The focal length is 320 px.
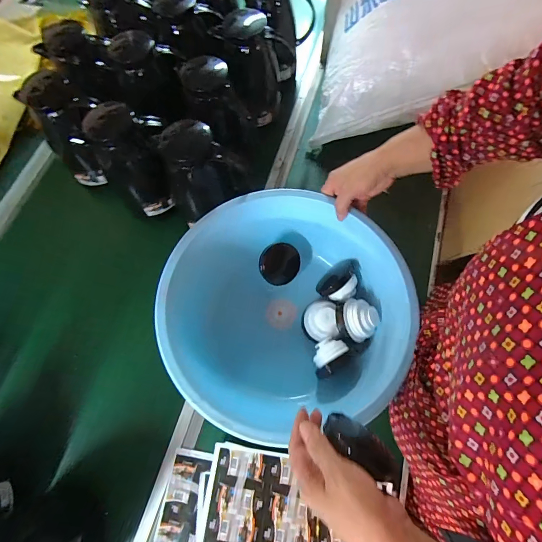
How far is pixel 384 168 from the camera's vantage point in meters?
0.453

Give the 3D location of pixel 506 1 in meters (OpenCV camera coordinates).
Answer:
(0.377, -0.432, 0.512)

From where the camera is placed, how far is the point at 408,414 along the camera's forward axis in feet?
1.323

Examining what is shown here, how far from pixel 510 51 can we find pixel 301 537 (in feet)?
2.696

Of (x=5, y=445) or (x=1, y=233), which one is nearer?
(x=5, y=445)

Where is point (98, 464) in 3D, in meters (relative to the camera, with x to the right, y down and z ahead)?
(-0.319, 0.357, 0.589)

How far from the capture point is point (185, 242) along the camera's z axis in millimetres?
493

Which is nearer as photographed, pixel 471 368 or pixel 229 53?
pixel 471 368

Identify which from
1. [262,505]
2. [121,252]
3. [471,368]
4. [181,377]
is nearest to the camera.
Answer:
[471,368]

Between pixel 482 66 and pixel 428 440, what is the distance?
0.599m

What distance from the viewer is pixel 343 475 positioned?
282 millimetres

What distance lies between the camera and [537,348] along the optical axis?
203 mm

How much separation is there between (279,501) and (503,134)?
0.568 meters

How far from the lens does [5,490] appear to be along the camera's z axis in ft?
1.563

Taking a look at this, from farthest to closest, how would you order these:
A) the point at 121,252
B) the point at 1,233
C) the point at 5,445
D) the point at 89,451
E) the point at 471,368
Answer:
the point at 121,252 → the point at 1,233 → the point at 89,451 → the point at 5,445 → the point at 471,368

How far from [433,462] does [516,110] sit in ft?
1.316

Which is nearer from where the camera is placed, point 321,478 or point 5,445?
point 321,478

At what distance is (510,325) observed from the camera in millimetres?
220

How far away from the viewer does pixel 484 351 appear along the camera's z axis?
235 millimetres

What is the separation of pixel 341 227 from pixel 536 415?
15.17 inches

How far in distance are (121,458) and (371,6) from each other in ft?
3.175

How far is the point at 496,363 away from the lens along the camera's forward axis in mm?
222

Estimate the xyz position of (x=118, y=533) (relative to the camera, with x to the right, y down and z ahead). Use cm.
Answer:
(-25.5, 43.8, 53.1)
